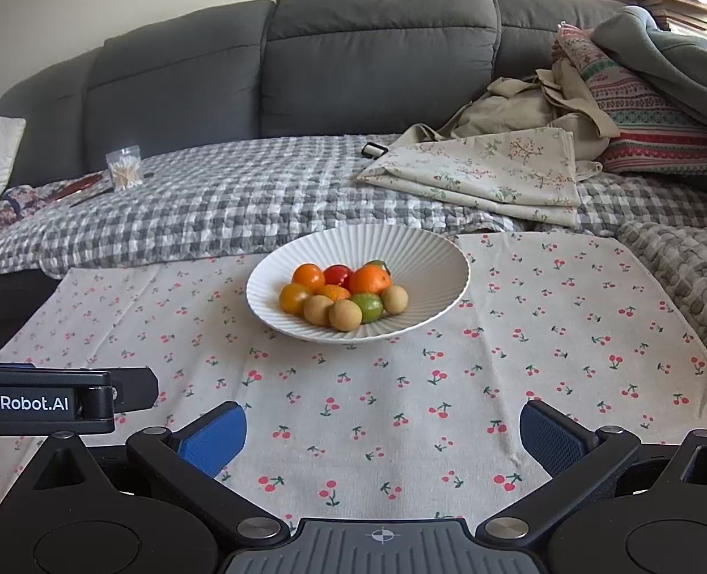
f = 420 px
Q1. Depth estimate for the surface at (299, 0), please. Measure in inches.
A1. 38 inches

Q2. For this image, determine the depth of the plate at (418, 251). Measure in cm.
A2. 46 centimetres

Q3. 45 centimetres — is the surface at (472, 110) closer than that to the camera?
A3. No

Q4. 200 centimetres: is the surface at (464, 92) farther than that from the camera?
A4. No

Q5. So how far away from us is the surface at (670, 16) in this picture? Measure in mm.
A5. 756 millimetres

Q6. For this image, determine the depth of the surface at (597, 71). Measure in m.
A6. 0.61 metres

